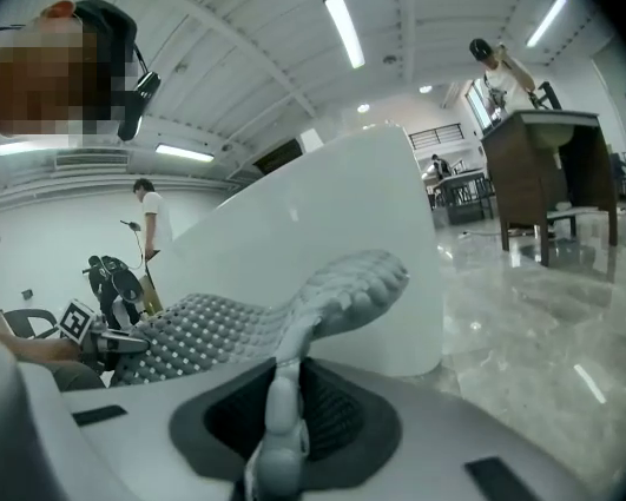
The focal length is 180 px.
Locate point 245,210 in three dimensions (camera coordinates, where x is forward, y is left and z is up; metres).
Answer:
(0.471, 0.184, 0.115)

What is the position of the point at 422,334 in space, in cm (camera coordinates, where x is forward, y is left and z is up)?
(35.1, -25.5, -18.3)

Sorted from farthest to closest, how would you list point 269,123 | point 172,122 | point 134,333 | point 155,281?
point 269,123 > point 172,122 > point 155,281 > point 134,333

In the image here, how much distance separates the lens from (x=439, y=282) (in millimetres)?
331

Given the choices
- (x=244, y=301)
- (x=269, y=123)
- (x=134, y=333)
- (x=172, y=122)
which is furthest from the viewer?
(x=269, y=123)

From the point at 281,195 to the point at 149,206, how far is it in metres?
1.847

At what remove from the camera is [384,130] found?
0.321 meters

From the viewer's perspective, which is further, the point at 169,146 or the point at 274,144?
the point at 274,144

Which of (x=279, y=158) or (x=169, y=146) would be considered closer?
(x=169, y=146)

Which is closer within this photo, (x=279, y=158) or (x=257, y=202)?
(x=257, y=202)

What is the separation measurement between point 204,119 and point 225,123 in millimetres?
432

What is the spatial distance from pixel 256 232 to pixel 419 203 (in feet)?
1.282

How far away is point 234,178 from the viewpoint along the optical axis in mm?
4658

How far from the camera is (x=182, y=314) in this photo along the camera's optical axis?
0.355 meters

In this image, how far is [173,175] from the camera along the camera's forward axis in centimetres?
346.1

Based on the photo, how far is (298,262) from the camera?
1.435ft

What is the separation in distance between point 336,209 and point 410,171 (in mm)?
167

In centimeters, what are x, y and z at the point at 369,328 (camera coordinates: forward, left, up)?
(39.7, -13.9, -18.3)

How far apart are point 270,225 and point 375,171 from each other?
27.4 centimetres

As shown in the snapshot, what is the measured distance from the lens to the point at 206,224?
55.0 centimetres

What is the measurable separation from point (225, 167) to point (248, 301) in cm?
465.7

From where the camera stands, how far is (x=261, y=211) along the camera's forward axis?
0.452 meters

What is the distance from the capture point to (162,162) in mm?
2853
